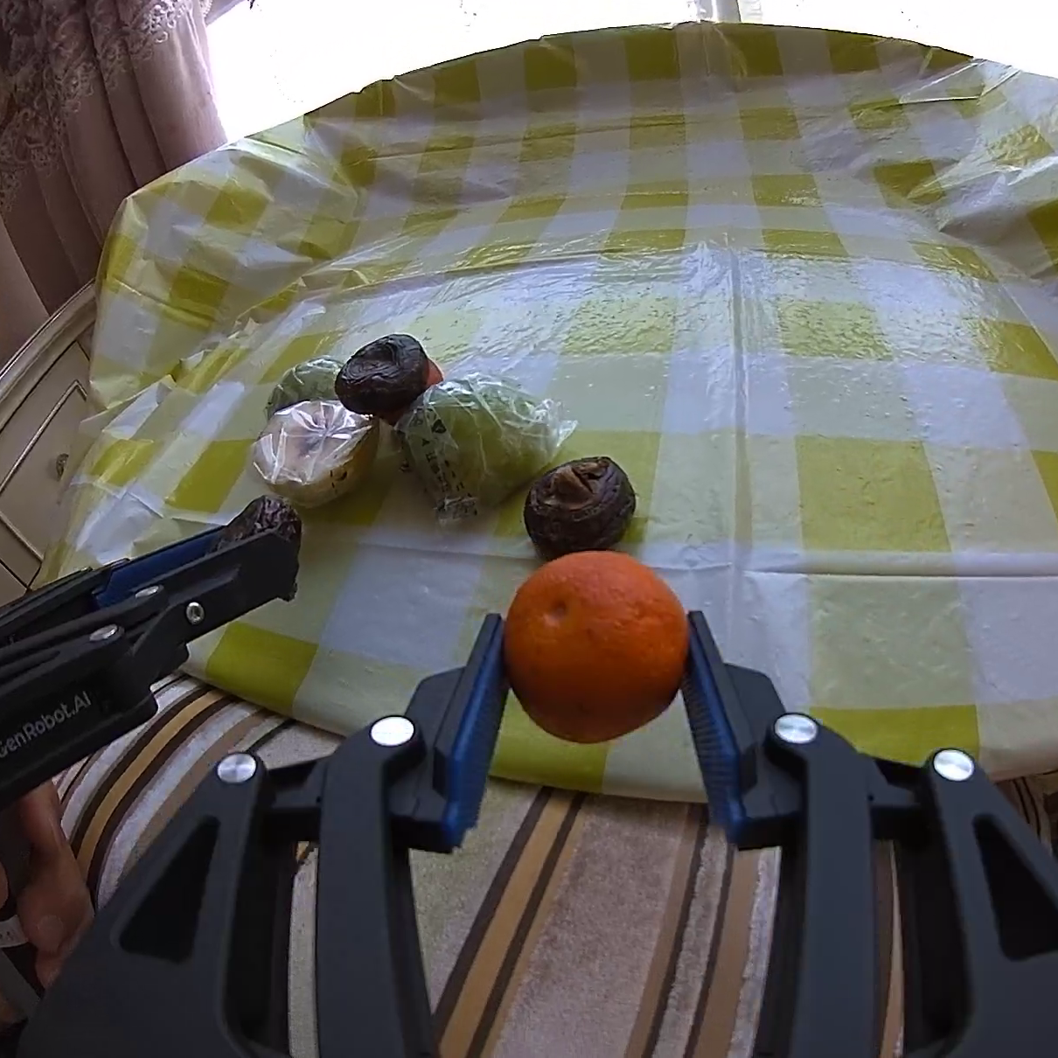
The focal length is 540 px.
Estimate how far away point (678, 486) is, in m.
0.20
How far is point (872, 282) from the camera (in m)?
0.28
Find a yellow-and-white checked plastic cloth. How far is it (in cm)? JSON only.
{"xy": [907, 330], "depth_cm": 24.4}
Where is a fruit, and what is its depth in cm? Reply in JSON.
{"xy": [581, 503], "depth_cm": 17.5}
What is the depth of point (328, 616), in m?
0.18
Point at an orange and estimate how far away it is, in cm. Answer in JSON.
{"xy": [596, 629], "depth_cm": 9.7}
